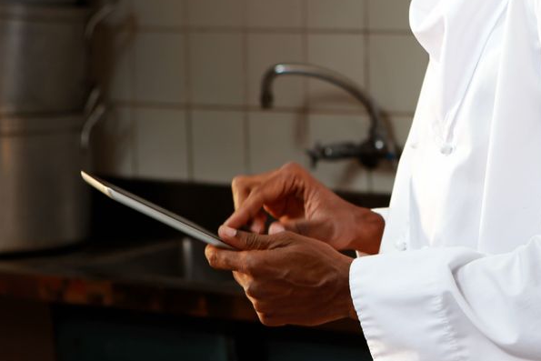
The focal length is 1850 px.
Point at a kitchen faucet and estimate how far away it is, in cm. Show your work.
Location: (345, 148)
Opposite edges: (275, 64), (395, 164)
Apparent span = √((395 − 275)² + (164 − 64)²) = 156 px
Physical span ≈ 28.0 cm
Depth = focal length × physical span ÷ apparent span = 1850 × 28.0 ÷ 156 = 332.1 cm
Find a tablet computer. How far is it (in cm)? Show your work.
Location: (155, 212)
Opposite edges: (81, 175), (232, 247)
Apparent span = √((232 − 81)² + (247 − 175)²) = 167 px
Physical span ≈ 16.5 cm
Depth = focal length × physical span ÷ apparent span = 1850 × 16.5 ÷ 167 = 182.8 cm
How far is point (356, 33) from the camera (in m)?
3.373
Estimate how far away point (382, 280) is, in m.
1.903
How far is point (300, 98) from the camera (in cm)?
344.8
